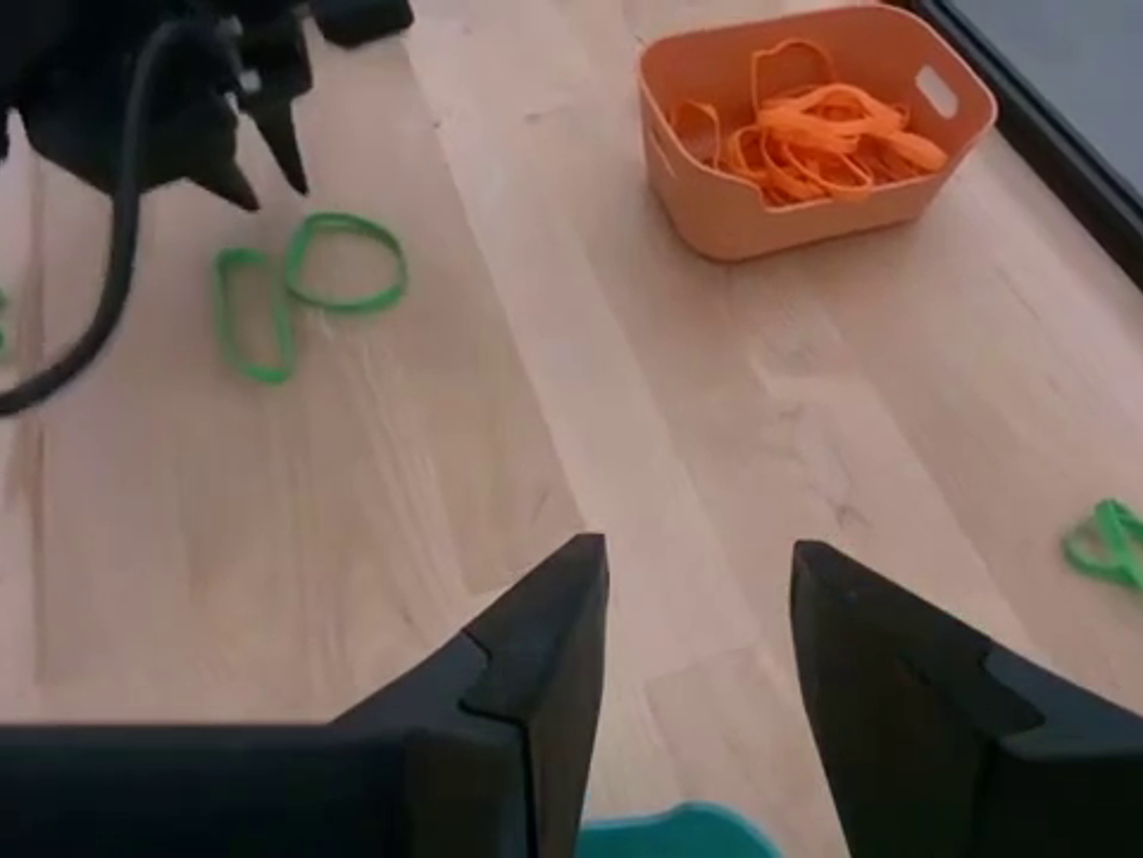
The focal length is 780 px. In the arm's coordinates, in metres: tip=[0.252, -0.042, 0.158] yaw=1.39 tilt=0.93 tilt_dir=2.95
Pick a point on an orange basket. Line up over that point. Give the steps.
Orange basket: at (884, 46)
Where the gripper would land: (662, 769)
Error right in the picture: about 0.116 m
Error up in the picture: about 0.329 m
Picture right, in the arm's axes = (cos(yaw), sin(yaw)) = (cos(1.39), sin(1.39)) = (0.180, 0.984)
Picture up, in the arm's axes = (-sin(yaw), cos(yaw)) = (-0.984, 0.180)
Move = error right * picture right + error up * picture up = 0.116 * (0.180, 0.984) + 0.329 * (-0.984, 0.180) = (-0.303, 0.173) m
New position = tip + move = (0.252, -0.042) + (-0.303, 0.173) = (-0.051, 0.131) m
Distance to move = sqrt((-0.303)^2 + 0.173^2) = 0.349 m
Lined up to begin with (within 0.02 m)? 0.349 >= 0.02, so no
